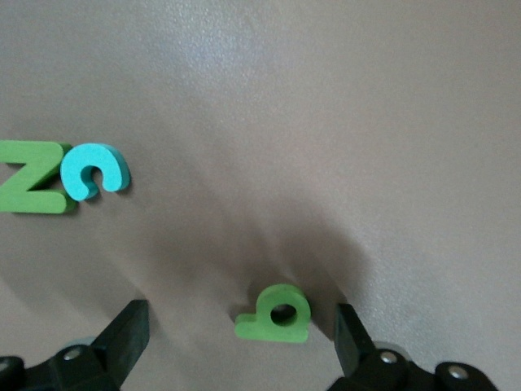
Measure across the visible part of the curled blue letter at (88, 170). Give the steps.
True span ≈ 2.6 cm
Opposite edges: (61, 178), (124, 161)
Span in pixels = √((124 - 61)² + (178 - 161)²) = 65 px
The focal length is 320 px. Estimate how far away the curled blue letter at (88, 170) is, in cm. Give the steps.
Depth = focal length × true span / span in pixels = 320 × 2.6 / 65 = 12.8 cm
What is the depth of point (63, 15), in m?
0.127
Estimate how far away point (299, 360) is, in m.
0.148
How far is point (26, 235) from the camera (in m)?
0.138
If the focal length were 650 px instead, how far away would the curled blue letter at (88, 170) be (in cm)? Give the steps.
Depth = focal length × true span / span in pixels = 650 × 2.6 / 65 = 26.0 cm
